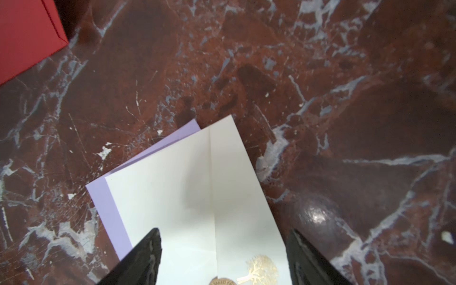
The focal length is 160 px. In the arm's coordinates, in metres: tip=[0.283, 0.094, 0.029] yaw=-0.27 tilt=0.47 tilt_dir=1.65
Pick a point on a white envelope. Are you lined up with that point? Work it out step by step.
White envelope: at (197, 197)
Spot straight below the gripper: (228, 217)
Error right in the picture ≈ -0.024 m
Error up in the picture ≈ 0.012 m
Picture right, in the arm's axes = (cos(yaw), sin(yaw)) = (cos(-0.27), sin(-0.27)) = (0.964, -0.267)
Picture up, in the arm's axes = (-sin(yaw), cos(yaw)) = (0.267, 0.964)
Move = error right × picture right + error up × picture up = -0.024 × (0.964, -0.267) + 0.012 × (0.267, 0.964) = (-0.020, 0.018) m
Goal = tip + move = (0.283, 0.094) + (-0.020, 0.018) = (0.263, 0.112) m
Length of the move = √((-0.020)² + 0.018²) = 0.027 m
Lined up (within 0.02 m)? 0.027 ≥ 0.02, so no
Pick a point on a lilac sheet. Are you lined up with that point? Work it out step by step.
Lilac sheet: at (108, 197)
Spot straight below the gripper: (228, 217)
Error right in the picture ≈ -0.101 m
Error up in the picture ≈ 0.007 m
Picture right, in the arm's axes = (cos(yaw), sin(yaw)) = (cos(-0.27), sin(-0.27)) = (0.964, -0.267)
Picture up, in the arm's axes = (-sin(yaw), cos(yaw)) = (0.267, 0.964)
Move = error right × picture right + error up × picture up = -0.101 × (0.964, -0.267) + 0.007 × (0.267, 0.964) = (-0.095, 0.034) m
Goal = tip + move = (0.283, 0.094) + (-0.095, 0.034) = (0.188, 0.128) m
Length of the move = √((-0.095)² + 0.034²) = 0.101 m
Lined up (within 0.02 m)? 0.101 ≥ 0.02, so no
